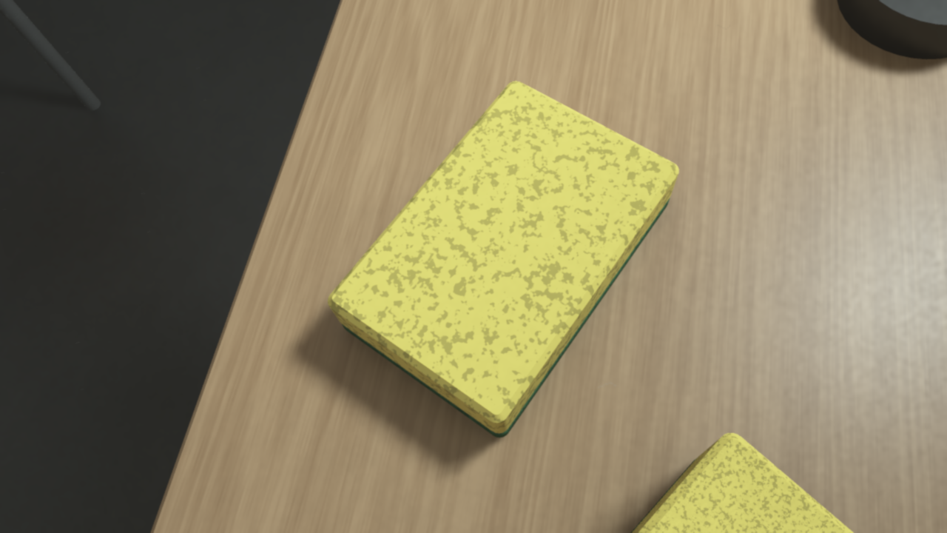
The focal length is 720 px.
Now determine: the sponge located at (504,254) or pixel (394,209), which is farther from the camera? pixel (394,209)
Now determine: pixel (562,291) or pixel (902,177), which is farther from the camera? pixel (902,177)
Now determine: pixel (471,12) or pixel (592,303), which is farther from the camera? pixel (471,12)
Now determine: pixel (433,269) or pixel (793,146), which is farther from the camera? pixel (793,146)
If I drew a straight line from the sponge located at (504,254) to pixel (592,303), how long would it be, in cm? 3.4
